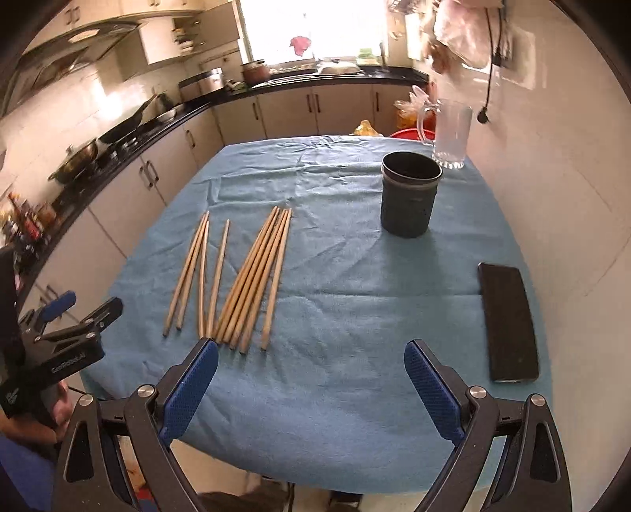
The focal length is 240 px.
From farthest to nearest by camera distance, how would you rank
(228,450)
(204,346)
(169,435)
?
(228,450) → (204,346) → (169,435)

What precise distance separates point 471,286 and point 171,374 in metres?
0.321

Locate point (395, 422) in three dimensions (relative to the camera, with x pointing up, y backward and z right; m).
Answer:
(-0.140, -0.185, 0.079)

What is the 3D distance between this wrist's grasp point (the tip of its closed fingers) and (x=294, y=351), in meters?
0.126

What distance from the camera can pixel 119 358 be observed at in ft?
0.820

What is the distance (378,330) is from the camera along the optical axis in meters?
0.248

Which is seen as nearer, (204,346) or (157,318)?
(204,346)

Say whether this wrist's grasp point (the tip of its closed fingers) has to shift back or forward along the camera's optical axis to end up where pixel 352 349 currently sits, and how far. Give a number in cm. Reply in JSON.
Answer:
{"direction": "forward", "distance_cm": 11.0}

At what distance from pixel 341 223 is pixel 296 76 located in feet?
5.477

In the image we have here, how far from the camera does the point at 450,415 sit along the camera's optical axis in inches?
2.50

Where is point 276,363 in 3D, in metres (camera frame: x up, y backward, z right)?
(-0.095, -0.238, -0.036)

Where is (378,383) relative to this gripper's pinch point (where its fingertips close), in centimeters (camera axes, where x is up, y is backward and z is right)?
(-7.1, -8.3, 6.4)

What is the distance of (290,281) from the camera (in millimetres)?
304

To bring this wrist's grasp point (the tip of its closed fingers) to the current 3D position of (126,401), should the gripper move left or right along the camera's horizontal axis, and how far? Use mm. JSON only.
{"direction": "left", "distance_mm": 67}

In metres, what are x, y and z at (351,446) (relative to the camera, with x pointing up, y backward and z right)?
(-0.157, -0.176, 0.036)

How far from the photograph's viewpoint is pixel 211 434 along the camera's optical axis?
188 mm

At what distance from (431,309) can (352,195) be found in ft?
0.787

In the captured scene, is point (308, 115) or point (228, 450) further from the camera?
point (308, 115)

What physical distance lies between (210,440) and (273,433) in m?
0.068

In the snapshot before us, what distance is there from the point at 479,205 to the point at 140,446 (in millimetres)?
508

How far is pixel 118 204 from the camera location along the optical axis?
0.813 m

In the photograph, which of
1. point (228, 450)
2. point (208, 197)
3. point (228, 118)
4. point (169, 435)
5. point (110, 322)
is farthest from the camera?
point (228, 118)

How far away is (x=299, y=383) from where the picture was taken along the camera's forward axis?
8.74 inches

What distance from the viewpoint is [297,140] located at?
0.593 m

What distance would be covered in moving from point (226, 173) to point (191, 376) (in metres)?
0.543

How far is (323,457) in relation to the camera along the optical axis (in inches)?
6.73

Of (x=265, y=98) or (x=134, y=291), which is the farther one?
(x=265, y=98)
